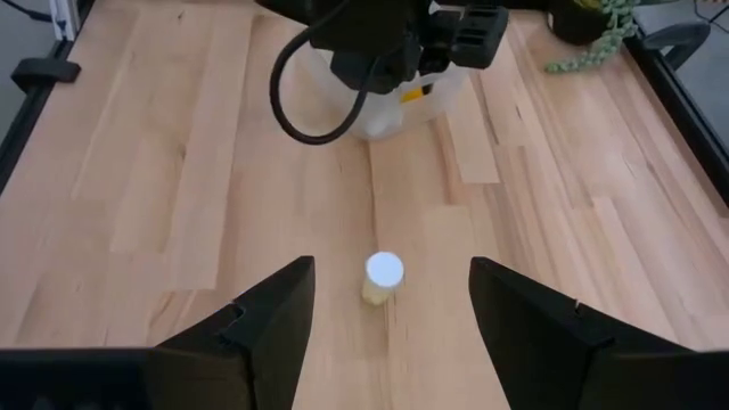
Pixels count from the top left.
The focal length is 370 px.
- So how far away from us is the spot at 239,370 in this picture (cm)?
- Around 5.4 centimetres.
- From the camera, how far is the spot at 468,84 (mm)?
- Its depth is about 450 millimetres.
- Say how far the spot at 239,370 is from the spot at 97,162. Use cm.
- Roughly 38.4 centimetres.
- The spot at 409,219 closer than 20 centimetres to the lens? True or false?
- false
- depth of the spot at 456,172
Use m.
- It's 0.383 metres away.
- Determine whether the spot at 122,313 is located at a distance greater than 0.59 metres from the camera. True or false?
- false
